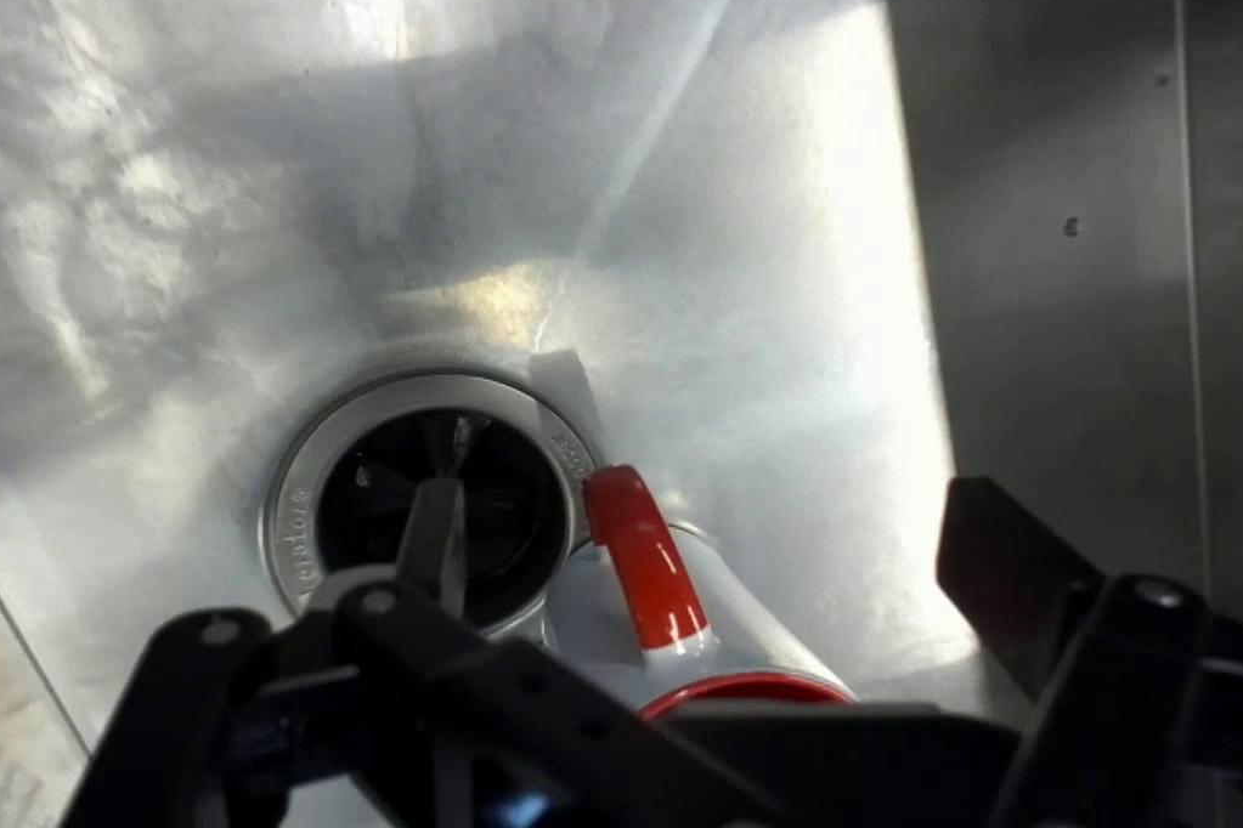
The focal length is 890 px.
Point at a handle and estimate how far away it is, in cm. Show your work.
Pixel: (632, 534)
Opposite edges: (615, 568), (673, 542)
Span in the image = sqrt((673 - 615)**2 + (568 - 542)**2) = 64 px
Actual span ~ 1.7 cm
Distance from the camera = focal length * actual span / span in the image = 890 * 1.7 / 64 = 23.6 cm
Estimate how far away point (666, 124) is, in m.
0.275
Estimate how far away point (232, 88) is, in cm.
25.5
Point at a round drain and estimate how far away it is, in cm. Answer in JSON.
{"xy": [431, 425], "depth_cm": 29.5}
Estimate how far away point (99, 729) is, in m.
0.315
